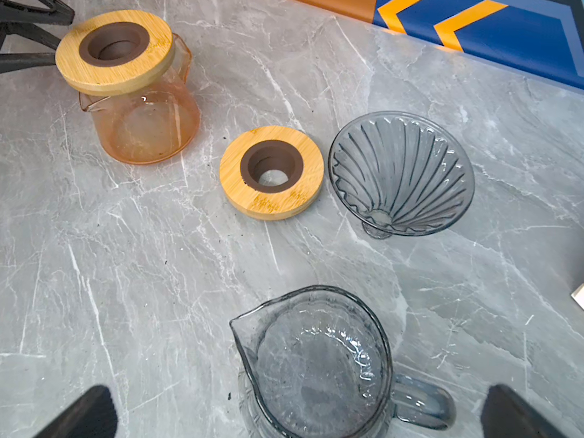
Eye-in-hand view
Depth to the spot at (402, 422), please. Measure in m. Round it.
0.27 m.
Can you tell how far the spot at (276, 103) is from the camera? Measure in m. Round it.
0.42 m.
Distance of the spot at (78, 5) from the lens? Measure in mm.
522 mm.
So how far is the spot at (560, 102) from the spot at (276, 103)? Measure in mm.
339 mm.
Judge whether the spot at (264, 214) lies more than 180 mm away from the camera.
Yes.
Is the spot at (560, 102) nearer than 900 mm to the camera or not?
Yes.
